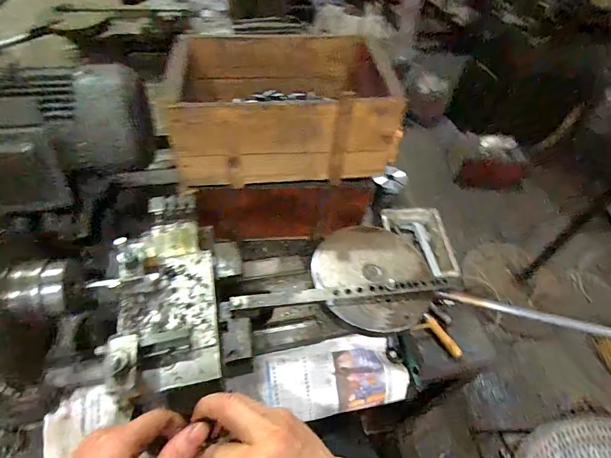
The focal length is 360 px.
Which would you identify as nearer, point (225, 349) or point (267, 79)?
point (225, 349)

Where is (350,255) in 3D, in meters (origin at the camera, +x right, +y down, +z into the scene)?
(0.073, 0.043, 0.583)

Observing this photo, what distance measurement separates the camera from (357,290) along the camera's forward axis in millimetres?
534

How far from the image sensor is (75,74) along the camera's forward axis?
0.627 m

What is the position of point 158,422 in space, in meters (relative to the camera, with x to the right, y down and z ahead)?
(-0.109, 0.143, 0.266)

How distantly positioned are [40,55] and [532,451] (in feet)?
4.981

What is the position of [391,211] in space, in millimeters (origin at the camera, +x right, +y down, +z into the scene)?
(194, -38, 808)

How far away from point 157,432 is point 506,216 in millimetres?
1869

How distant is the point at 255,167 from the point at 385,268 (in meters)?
0.272

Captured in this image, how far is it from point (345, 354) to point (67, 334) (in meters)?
0.419

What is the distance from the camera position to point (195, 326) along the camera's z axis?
0.428 meters

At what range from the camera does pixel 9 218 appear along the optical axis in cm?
57.1

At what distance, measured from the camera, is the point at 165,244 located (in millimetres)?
559

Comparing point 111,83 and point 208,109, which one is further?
point 111,83

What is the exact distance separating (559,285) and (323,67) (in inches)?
60.30

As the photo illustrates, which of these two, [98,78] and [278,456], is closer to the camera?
[278,456]

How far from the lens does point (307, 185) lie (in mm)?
660

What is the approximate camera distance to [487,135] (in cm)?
201.3

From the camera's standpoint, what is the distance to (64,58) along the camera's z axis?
1095 mm

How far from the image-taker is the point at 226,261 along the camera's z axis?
1.834 ft

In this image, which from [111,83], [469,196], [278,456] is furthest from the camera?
[469,196]

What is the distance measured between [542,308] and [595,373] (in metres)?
0.308

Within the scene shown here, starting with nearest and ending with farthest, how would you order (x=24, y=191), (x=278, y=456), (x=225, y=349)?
(x=278, y=456) → (x=225, y=349) → (x=24, y=191)
